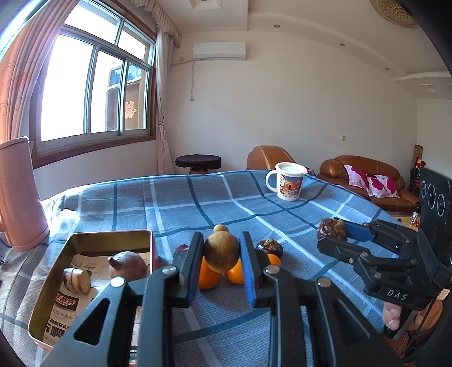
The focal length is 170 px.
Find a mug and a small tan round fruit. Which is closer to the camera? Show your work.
Mug: pixel (289, 174), depth ≈ 45.7 cm
Small tan round fruit: pixel (222, 249), depth ≈ 11.1 cm
Depths: 11.1 < 45.7
Closer: small tan round fruit
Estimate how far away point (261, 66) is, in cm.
203.9
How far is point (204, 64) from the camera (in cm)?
210.5
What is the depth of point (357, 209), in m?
0.355
